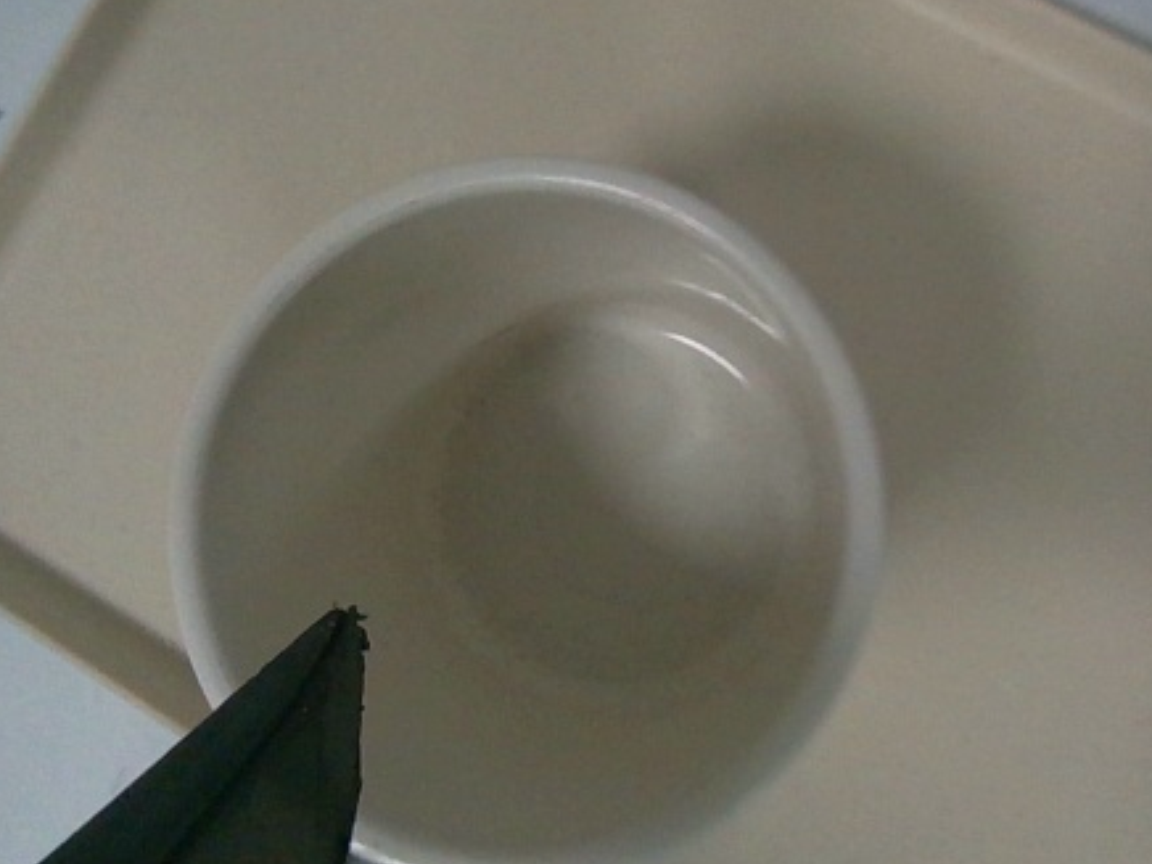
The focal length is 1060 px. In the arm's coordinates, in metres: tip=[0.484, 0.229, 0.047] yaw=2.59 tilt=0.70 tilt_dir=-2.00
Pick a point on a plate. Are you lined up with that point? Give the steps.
Plate: pixel (1087, 395)
Where the gripper would land if lowered vertically: (756, 586)
Error right in the image ≈ 0.065 m
Error up in the image ≈ 0.039 m
Image right, in the arm's axes = (cos(yaw), sin(yaw)) = (cos(2.59), sin(2.59)) = (-0.852, 0.524)
Image up, in the arm's axes = (-sin(yaw), cos(yaw)) = (-0.524, -0.852)
Move = error right · image right + error up · image up = 0.065 · (-0.852, 0.524) + 0.039 · (-0.524, -0.852) = (-0.076, 0.001) m
Target = tip + move = (0.484, 0.229) + (-0.076, 0.001) = (0.408, 0.230) m
Length of the move = √((-0.076)² + 0.001²) = 0.076 m
Lined up (within 0.02 m)? 0.076 ≥ 0.02, so no
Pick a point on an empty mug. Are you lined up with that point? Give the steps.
Empty mug: pixel (535, 516)
Where the gripper would land if lowered vertically: (756, 586)
Error right in the image ≈ -0.046 m
Error up in the image ≈ 0.014 m
Image right, in the arm's axes = (cos(yaw), sin(yaw)) = (cos(2.59), sin(2.59)) = (-0.852, 0.524)
Image up, in the arm's axes = (-sin(yaw), cos(yaw)) = (-0.524, -0.852)
Move = error right · image right + error up · image up = -0.046 · (-0.852, 0.524) + 0.014 · (-0.524, -0.852) = (0.032, -0.036) m
Target = tip + move = (0.484, 0.229) + (0.032, -0.036) = (0.516, 0.193) m
Length of the move = √(0.032² + (-0.036)²) = 0.048 m
Lined up (within 0.02 m)? 0.048 ≥ 0.02, so no
